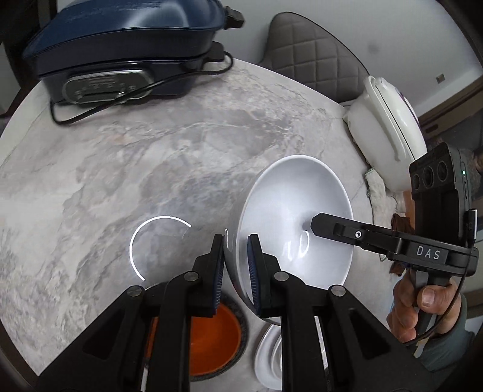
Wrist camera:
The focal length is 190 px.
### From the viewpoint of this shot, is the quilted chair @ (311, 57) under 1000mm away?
yes

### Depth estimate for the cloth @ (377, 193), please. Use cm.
around 39.8cm

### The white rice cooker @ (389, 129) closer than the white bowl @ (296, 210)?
no

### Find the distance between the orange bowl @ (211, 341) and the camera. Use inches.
around 7.5in

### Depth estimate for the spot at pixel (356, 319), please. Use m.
around 0.049m

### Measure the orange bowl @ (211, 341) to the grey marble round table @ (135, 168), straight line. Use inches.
around 10.1in

